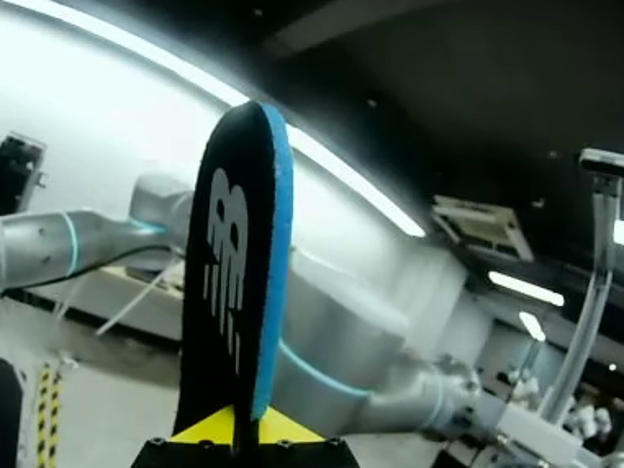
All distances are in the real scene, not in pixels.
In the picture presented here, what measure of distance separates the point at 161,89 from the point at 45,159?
1.191 meters

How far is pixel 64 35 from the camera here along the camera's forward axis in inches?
81.66

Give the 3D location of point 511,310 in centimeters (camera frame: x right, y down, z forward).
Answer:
(422.0, 140.0, 621.6)

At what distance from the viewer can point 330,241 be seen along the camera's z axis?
13.150ft

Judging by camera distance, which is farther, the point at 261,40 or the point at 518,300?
the point at 518,300

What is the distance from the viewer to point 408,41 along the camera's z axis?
240.4 centimetres

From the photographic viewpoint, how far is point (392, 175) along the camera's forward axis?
3965mm

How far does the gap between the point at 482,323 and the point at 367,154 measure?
16.012 feet

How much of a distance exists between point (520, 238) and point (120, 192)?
12.352 feet

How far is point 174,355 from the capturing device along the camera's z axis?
3.032 meters

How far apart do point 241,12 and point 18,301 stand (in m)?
3.345

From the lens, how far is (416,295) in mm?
4572

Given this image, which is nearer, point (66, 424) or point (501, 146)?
point (66, 424)

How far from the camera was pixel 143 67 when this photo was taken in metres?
2.569

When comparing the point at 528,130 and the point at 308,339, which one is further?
the point at 528,130

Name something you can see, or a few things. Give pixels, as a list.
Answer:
- insole [236,267]

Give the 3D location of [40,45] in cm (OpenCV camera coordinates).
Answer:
(-218.4, -176.4, 195.5)

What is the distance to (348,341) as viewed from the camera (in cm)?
31.1
